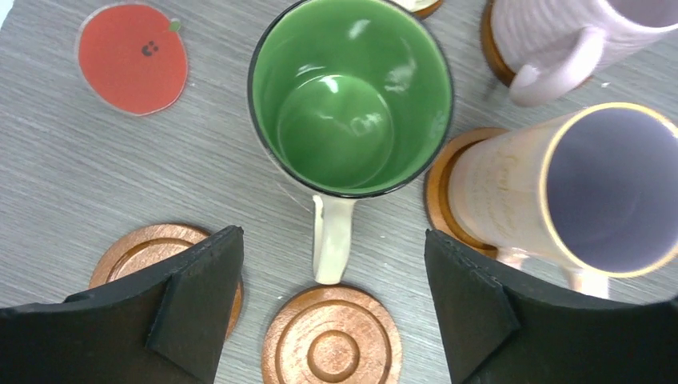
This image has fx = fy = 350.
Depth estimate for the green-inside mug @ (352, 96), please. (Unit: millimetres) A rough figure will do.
268
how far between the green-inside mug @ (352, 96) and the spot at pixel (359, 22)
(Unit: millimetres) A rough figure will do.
91
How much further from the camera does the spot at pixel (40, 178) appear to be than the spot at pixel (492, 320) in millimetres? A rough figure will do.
173
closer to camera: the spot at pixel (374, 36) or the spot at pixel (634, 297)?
spot at pixel (374, 36)
